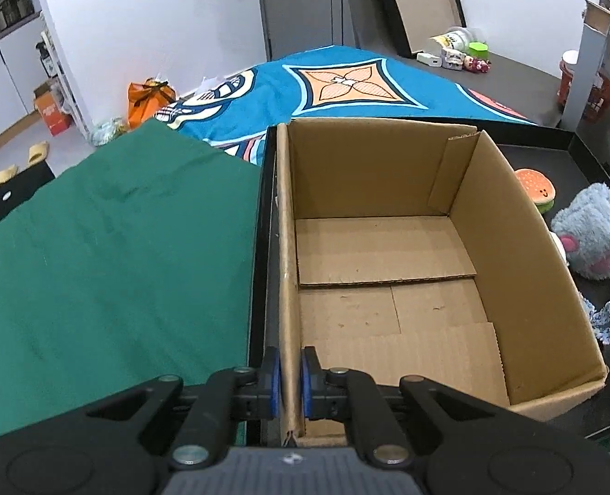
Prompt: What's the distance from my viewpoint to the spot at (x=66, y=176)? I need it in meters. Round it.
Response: 0.40 meters

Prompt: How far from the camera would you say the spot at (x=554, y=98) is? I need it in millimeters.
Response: 545 millimeters

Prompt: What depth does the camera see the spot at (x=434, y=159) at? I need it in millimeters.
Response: 233 millimeters

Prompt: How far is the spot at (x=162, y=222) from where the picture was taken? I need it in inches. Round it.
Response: 13 inches

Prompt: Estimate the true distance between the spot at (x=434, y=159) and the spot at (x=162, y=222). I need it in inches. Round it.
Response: 10 inches

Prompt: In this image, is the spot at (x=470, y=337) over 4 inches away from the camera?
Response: Yes

